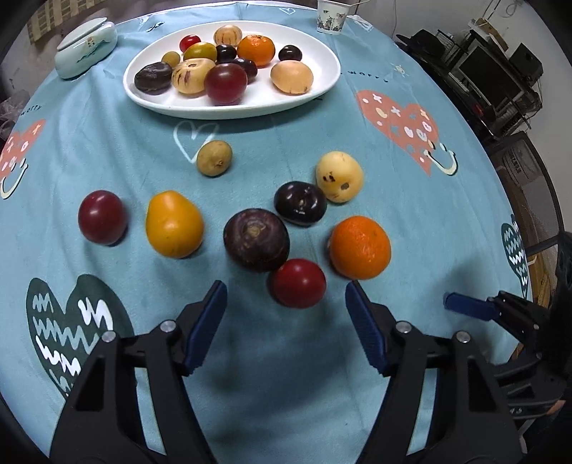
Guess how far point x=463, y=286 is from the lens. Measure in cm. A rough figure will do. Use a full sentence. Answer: Relative to the camera, point x=463, y=286 sits at a depth of 17 cm.
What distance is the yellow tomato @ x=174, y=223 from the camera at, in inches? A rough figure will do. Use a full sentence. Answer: The camera is separated from the yellow tomato @ x=174, y=223 by 4 in.
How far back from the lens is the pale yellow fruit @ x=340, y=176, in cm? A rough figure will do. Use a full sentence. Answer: From where the picture was taken, the pale yellow fruit @ x=340, y=176 is about 15 cm away.
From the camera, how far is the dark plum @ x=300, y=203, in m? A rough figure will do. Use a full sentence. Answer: The camera is separated from the dark plum @ x=300, y=203 by 0.14 m.
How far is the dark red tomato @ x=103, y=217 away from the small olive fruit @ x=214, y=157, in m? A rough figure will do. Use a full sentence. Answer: The distance of the dark red tomato @ x=103, y=217 from the small olive fruit @ x=214, y=157 is about 0.09 m.
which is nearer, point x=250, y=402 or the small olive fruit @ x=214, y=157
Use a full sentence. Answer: When point x=250, y=402 and the small olive fruit @ x=214, y=157 are compared by distance to the camera, the closer is point x=250, y=402.
